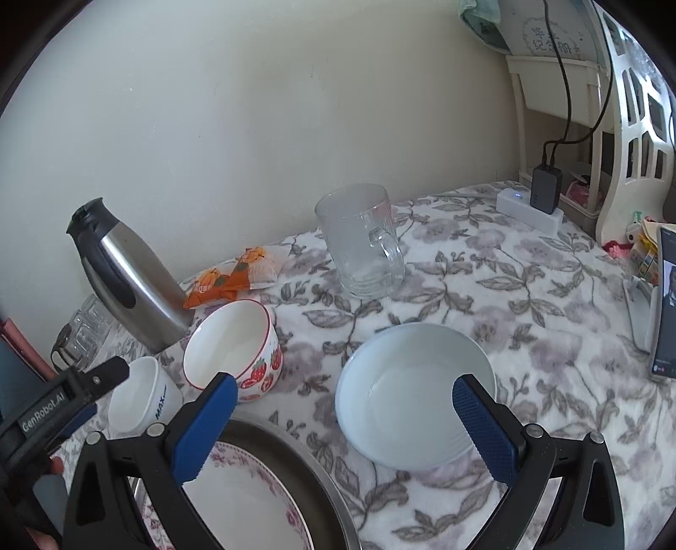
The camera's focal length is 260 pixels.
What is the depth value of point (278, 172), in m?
approx. 0.436 m

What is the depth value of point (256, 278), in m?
approx. 0.366 m

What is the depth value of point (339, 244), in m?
approx. 0.271 m

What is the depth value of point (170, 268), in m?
approx. 0.522 m

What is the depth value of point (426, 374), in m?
approx. 0.199 m

